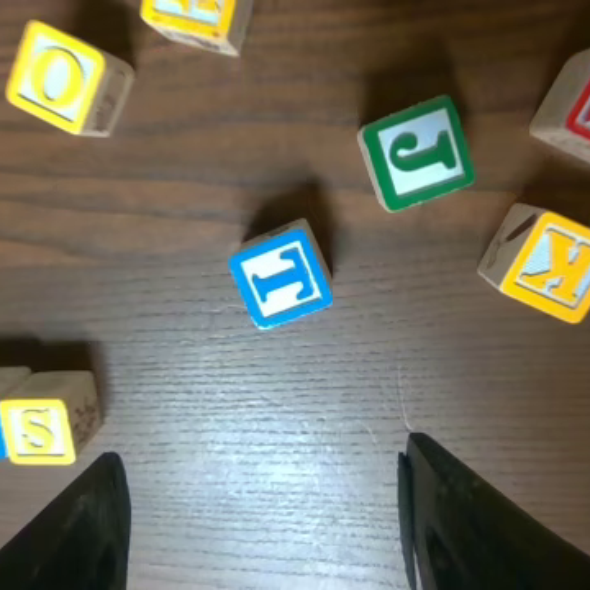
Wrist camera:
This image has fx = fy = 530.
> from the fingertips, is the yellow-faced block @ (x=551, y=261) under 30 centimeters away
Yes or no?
Yes.
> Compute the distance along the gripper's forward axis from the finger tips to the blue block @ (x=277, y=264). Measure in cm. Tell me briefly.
Looks like 10.5 centimeters.
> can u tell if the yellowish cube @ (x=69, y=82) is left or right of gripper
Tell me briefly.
Left for the yellowish cube @ (x=69, y=82).
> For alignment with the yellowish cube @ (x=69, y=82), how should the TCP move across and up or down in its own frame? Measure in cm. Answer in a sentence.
You'd move 6.3 centimeters left and 6.1 centimeters up.
